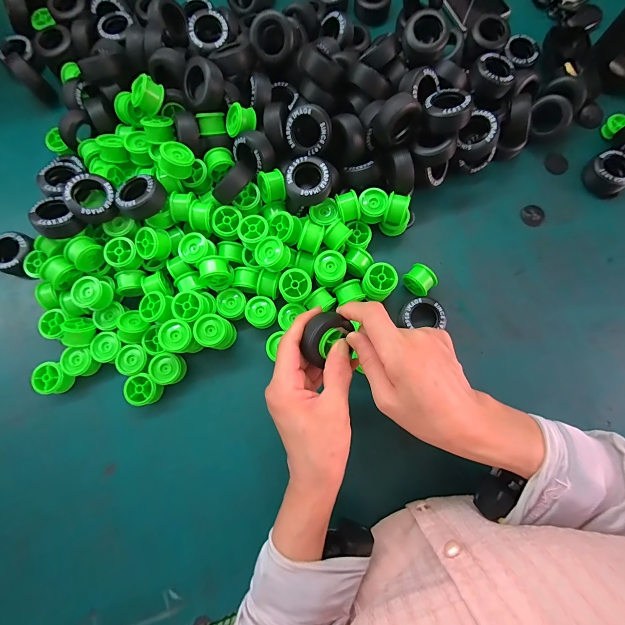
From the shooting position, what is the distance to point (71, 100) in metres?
0.385

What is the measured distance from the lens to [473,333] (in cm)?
38.4

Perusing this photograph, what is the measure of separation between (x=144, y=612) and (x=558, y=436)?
0.424 metres

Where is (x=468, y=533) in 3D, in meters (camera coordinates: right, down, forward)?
(0.118, 0.168, 0.246)

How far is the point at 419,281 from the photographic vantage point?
1.175 ft

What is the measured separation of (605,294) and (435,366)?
0.294 meters

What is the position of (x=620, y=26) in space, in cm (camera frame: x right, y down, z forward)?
(36.3, -33.7, 38.1)

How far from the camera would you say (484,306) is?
1.262ft

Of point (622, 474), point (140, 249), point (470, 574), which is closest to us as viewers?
point (470, 574)

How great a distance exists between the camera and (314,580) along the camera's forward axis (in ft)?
0.800

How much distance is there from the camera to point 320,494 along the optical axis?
0.248 m

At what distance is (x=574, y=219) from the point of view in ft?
1.304

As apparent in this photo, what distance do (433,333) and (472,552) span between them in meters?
0.153

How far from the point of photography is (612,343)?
0.374 metres

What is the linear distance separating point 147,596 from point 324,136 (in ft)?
1.673

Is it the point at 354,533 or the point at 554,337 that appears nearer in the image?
the point at 354,533

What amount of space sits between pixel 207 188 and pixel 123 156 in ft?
0.356

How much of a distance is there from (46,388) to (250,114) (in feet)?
1.228

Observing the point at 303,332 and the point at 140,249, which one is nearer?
the point at 303,332

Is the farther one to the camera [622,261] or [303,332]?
[622,261]

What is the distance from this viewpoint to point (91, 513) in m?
0.353

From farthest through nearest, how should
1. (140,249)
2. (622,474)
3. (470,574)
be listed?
(140,249)
(622,474)
(470,574)

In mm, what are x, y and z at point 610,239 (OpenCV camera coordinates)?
(360, -88, 391)
